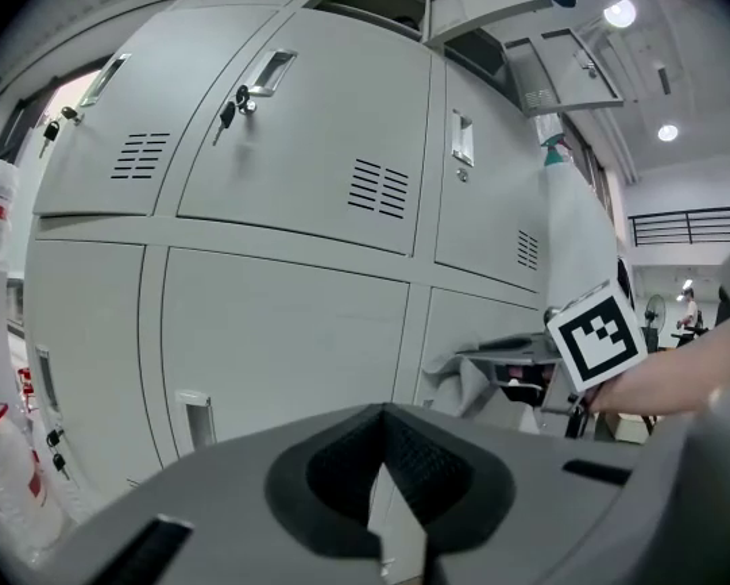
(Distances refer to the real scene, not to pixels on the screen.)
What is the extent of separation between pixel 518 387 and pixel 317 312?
23.2 centimetres

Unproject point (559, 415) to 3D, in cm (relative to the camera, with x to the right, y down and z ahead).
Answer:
(17.0, 10.7, 11.5)

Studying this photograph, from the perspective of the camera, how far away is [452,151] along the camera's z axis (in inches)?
10.00

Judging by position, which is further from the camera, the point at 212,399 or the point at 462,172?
the point at 462,172

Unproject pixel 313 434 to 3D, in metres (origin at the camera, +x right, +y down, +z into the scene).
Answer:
(-0.022, 0.056, 0.070)

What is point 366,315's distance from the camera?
0.217m

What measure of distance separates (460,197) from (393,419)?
28.6cm

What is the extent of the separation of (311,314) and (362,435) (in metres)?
0.138

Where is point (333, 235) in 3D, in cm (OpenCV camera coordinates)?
(-3.2, -5.9, 20.8)

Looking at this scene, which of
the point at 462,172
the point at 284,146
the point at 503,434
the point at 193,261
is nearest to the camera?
the point at 503,434

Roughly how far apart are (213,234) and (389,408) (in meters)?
0.213

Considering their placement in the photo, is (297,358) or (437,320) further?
(437,320)

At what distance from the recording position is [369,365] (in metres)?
0.217

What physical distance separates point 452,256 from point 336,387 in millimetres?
215

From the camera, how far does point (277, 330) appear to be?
0.626 feet

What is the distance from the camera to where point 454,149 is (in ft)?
0.835

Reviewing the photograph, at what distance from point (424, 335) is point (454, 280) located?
0.083 m

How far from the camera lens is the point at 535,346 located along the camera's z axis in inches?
6.35

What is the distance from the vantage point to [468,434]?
0.064 m

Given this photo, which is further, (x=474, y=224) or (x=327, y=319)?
(x=474, y=224)

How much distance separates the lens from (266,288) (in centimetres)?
18.9

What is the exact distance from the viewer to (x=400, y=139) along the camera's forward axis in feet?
0.753

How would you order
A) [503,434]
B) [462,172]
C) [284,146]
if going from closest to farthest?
1. [503,434]
2. [284,146]
3. [462,172]
